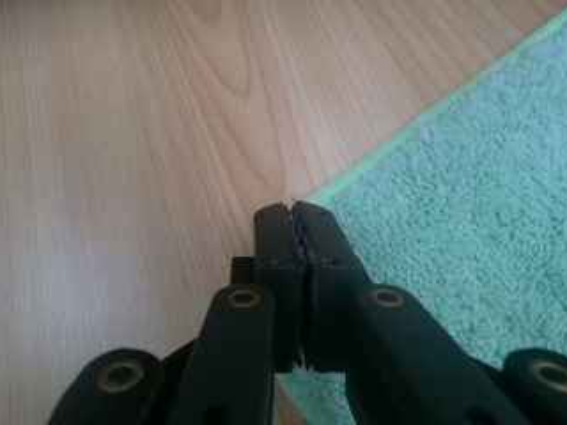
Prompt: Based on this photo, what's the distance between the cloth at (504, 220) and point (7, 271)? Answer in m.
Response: 0.153 m.

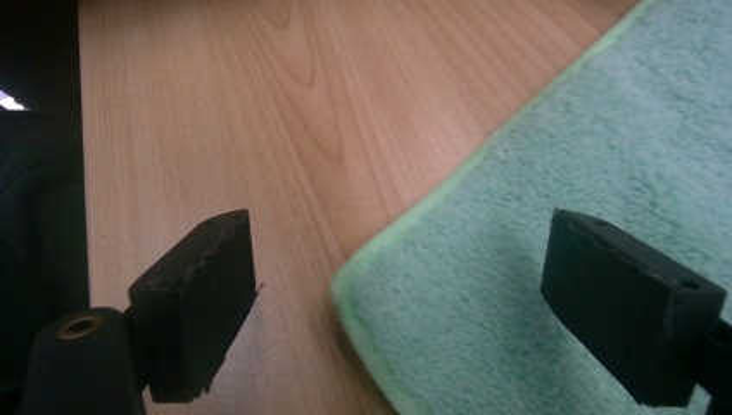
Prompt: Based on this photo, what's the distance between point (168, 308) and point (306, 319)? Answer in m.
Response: 0.062 m.

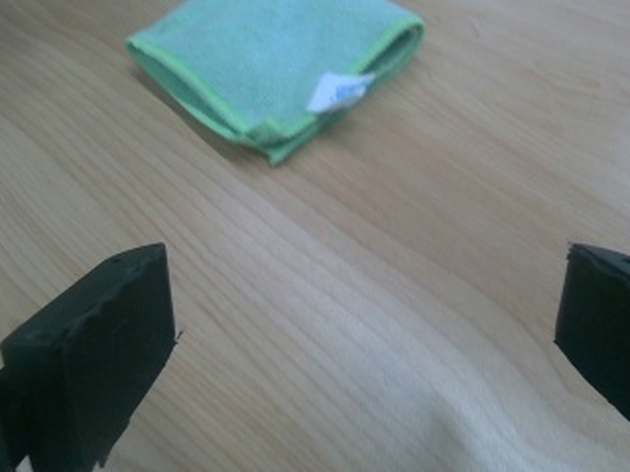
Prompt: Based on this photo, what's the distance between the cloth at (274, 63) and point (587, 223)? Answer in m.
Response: 0.168 m.

